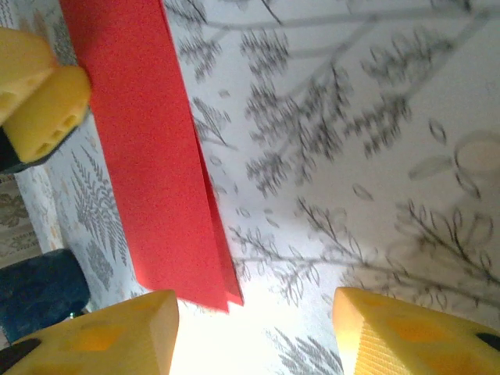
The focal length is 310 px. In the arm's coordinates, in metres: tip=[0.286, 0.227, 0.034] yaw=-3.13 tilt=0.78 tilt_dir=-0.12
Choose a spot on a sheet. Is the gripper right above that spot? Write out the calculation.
Sheet: at (346, 113)
Spot straight below the gripper: (299, 271)
Offset right in the picture: about 0.015 m
Offset up in the picture: about 0.056 m
Picture right, in the arm's axes = (cos(yaw), sin(yaw)) = (cos(-3.13), sin(-3.13)) = (-1.000, -0.012)
Picture up, in the arm's axes = (-sin(yaw), cos(yaw)) = (0.012, -1.000)
Move = offset right * picture right + offset up * picture up = 0.015 * (-1.000, -0.012) + 0.056 * (0.012, -1.000) = (-0.014, -0.056) m
New position = tip + move = (0.286, 0.227) + (-0.014, -0.056) = (0.272, 0.171) m
Length of the move = sqrt((-0.014)^2 + (-0.056)^2) = 0.058 m
Lined up (within 0.02 m)? 0.058 >= 0.02, so no
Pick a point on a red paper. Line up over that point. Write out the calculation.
Red paper: at (120, 38)
Spot straight below the gripper: (299, 271)
Offset right in the picture: about -0.103 m
Offset up in the picture: about 0.084 m
Picture right, in the arm's axes = (cos(yaw), sin(yaw)) = (cos(-3.13), sin(-3.13)) = (-1.000, -0.012)
Picture up, in the arm's axes = (-sin(yaw), cos(yaw)) = (0.012, -1.000)
Move = offset right * picture right + offset up * picture up = -0.103 * (-1.000, -0.012) + 0.084 * (0.012, -1.000) = (0.104, -0.083) m
New position = tip + move = (0.286, 0.227) + (0.104, -0.083) = (0.390, 0.144) m
Length of the move = sqrt(0.104^2 + (-0.083)^2) = 0.133 m
Lined up to begin with (within 0.02 m)? 0.133 >= 0.02, so no
